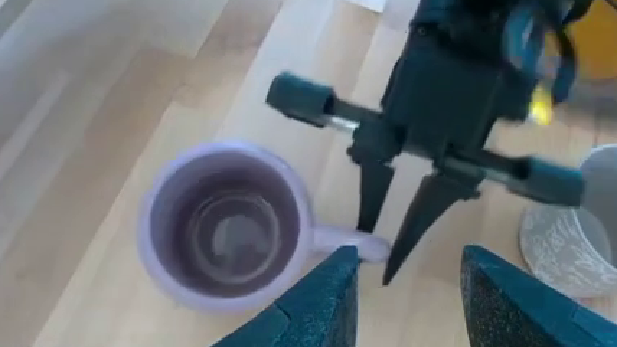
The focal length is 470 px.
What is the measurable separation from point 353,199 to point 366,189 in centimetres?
11.5

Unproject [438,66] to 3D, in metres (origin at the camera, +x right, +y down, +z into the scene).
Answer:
(0.068, -0.056, 0.238)

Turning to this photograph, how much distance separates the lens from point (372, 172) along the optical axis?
265 millimetres

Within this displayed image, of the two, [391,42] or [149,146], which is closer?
[149,146]

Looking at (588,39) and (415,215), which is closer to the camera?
(415,215)

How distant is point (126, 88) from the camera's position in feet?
1.359

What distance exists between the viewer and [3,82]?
40.8 centimetres

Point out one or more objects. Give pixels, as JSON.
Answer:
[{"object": "lilac mug", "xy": [224, 226]}]

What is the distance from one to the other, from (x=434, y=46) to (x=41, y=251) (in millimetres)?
305

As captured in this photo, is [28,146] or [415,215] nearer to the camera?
[415,215]

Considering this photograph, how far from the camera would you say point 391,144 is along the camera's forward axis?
0.838ft

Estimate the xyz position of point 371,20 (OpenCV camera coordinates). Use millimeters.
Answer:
(64, -153, 466)

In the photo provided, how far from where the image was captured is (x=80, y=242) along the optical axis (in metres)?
0.358

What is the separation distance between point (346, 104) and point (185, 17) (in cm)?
24.8

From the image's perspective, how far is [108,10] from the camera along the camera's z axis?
44.7 centimetres

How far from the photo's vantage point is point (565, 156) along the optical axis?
0.418 meters

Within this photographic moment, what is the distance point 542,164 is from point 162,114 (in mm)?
301

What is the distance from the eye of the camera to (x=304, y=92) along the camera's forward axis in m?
0.259
